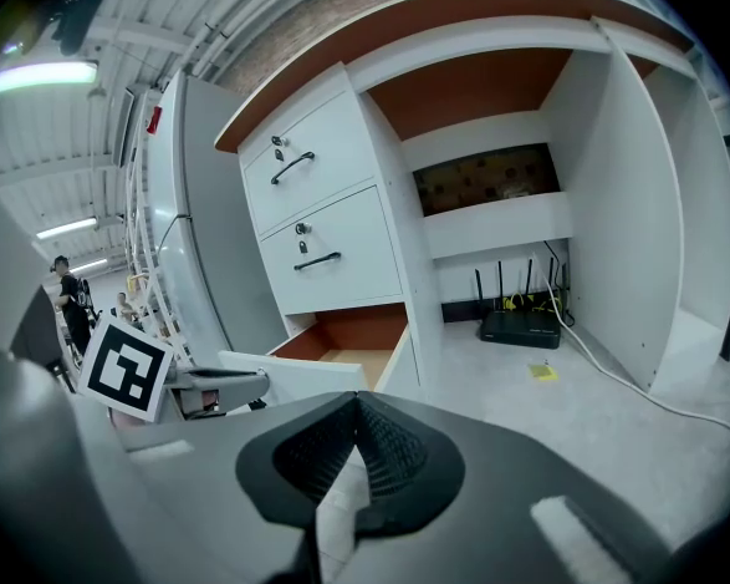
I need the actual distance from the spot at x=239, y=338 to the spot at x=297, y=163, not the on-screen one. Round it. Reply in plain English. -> The spot at x=297, y=163 lies at a distance from the spot at x=239, y=338 of about 65 centimeters.
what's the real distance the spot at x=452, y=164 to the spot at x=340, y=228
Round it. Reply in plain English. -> A string stretched from the spot at x=452, y=164 to the spot at x=340, y=228 would measure 64 centimeters.
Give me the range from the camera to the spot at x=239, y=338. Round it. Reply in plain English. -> The camera depth at the spot at x=239, y=338 is 63 centimeters.
